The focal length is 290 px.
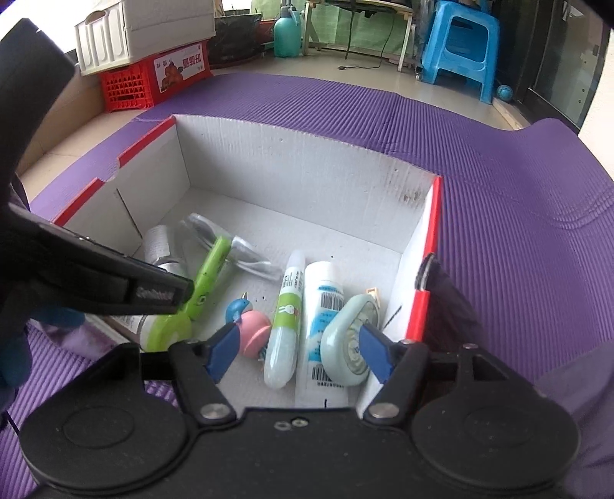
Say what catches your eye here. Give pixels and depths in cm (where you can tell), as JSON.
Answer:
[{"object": "white tube", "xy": [321, 307], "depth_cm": 22.1}, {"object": "correction tape", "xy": [347, 346], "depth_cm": 19.9}, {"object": "blue-pink toy", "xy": [246, 326]}]

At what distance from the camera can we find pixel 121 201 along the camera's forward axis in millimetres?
240

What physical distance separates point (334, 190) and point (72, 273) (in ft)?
0.778

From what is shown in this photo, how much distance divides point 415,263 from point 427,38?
4.378ft

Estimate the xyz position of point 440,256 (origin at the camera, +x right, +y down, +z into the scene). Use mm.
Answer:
(168, -7, 319)

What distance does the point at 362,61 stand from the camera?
1.103m

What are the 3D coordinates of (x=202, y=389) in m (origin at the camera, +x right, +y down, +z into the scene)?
(-0.025, 0.032, 0.064)

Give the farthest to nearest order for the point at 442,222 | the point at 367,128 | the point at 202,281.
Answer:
the point at 367,128
the point at 442,222
the point at 202,281

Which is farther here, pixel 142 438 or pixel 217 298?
pixel 217 298

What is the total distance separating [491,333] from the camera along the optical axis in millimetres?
252

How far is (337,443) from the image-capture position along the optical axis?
0.156 ft

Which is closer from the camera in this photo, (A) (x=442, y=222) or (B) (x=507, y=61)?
(A) (x=442, y=222)

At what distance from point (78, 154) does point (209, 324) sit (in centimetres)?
61.1

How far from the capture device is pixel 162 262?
23.4cm

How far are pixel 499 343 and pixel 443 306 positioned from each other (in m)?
0.088

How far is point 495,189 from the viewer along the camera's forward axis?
0.433 m

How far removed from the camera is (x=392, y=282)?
274mm

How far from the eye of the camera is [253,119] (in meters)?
0.538
